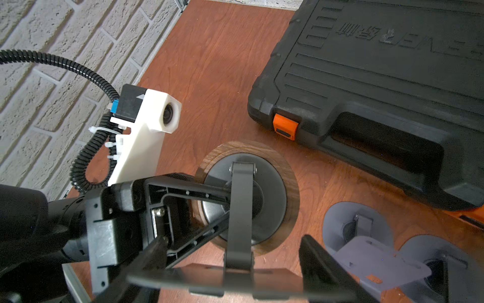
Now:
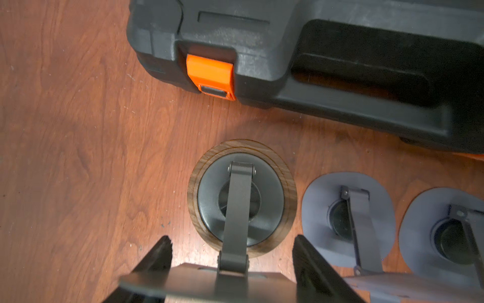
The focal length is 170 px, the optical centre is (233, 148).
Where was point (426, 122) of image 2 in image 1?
[409, 180]
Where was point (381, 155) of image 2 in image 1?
[389, 200]
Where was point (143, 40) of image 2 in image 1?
[256, 103]
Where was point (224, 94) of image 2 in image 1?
[289, 136]
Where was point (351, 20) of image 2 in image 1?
[365, 117]
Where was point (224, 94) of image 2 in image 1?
[288, 136]
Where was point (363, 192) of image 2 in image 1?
[369, 218]
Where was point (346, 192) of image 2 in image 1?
[357, 215]
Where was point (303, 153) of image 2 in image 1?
[331, 184]
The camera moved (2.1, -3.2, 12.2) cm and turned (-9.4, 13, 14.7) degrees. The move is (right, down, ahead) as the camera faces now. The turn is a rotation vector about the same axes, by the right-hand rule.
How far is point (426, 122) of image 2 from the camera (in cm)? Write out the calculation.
Same point in image 1: (409, 180)
Lens distortion: small
Corrected for the turn = (409, 180) rotated by (9.4, -13, -14.7) degrees = (343, 116)
Parallax in x = 343 - 426 = -83 px
Pixels from centre = 343 - 233 = 110 px
Depth = (focal length * move right - pixels from centre * move ahead) / parallax = (170 * 2.1 - 110 * 12.2) / (-83) = (357 - 1342) / (-83) = -985 / (-83) = 11.9 cm
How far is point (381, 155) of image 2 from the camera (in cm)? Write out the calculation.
Same point in image 1: (389, 200)
Lens distortion: small
Corrected for the turn = (389, 200) rotated by (9.4, -13, -14.7) degrees = (331, 136)
Parallax in x = 331 - 381 = -50 px
Pixels from centre = 331 - 233 = 98 px
Depth = (focal length * move right - pixels from centre * move ahead) / parallax = (170 * 2.1 - 98 * 12.2) / (-50) = (357 - 1195.6) / (-50) = -838.6 / (-50) = 16.8 cm
